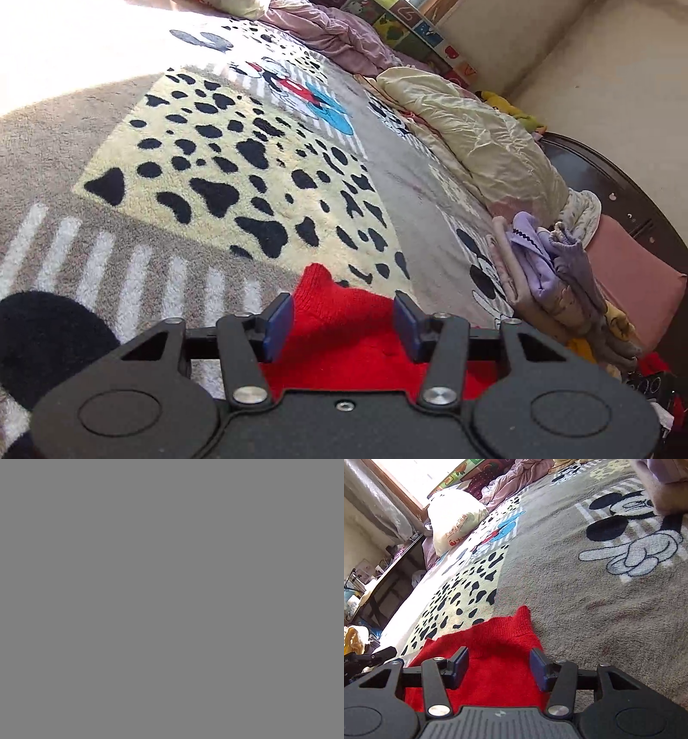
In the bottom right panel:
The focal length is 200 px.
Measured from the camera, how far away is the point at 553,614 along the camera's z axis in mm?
211

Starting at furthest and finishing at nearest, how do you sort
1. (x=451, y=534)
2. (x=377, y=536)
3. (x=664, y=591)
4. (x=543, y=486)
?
1. (x=377, y=536)
2. (x=451, y=534)
3. (x=543, y=486)
4. (x=664, y=591)

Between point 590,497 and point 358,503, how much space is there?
2154 millimetres

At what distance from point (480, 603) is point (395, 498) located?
182.2 centimetres

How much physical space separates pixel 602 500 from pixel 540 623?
10.25 inches

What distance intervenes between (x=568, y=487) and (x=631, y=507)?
0.980 ft

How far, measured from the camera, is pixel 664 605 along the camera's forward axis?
0.432 feet

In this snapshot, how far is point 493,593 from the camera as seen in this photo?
1.068ft

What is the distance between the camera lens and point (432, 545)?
4.111ft

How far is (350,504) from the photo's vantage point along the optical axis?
1481 mm

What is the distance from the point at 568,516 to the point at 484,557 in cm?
23.9

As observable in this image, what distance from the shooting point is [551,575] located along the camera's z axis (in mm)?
262

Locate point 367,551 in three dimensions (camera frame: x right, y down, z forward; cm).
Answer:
(-162.0, -54.0, 175.3)

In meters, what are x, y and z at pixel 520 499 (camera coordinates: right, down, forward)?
(0.027, -0.414, 0.782)

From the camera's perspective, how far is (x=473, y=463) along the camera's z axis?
1.27 meters

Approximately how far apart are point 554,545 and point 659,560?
0.575 ft

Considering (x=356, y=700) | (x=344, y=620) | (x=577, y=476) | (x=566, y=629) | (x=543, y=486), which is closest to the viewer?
(x=356, y=700)

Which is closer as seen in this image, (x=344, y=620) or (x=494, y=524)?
(x=494, y=524)

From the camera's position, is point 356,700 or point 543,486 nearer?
point 356,700

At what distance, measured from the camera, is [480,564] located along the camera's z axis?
0.48m

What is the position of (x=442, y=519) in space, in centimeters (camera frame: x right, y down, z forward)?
(-40.3, -44.7, 102.9)

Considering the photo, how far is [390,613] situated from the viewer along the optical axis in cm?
181.3

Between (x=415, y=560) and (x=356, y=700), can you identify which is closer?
(x=356, y=700)
